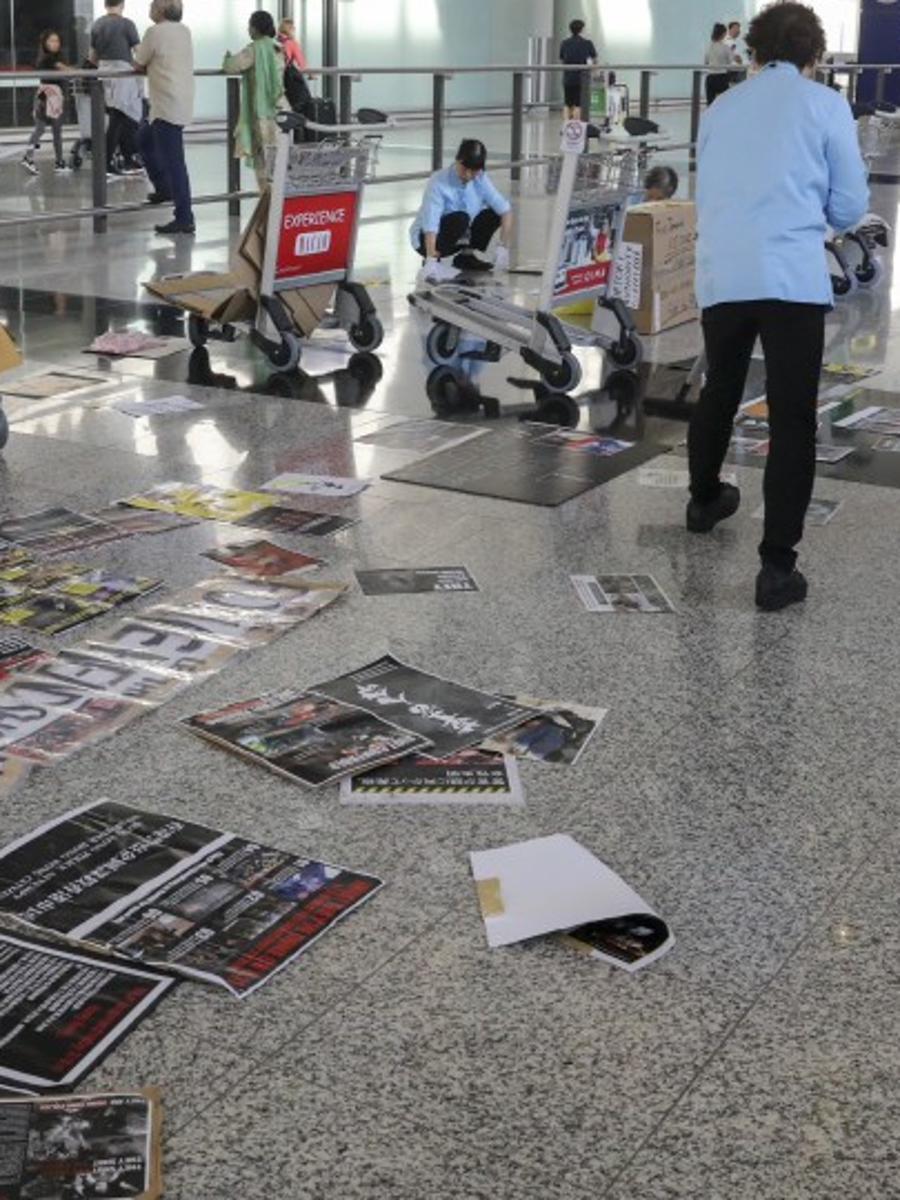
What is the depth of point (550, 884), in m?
2.768
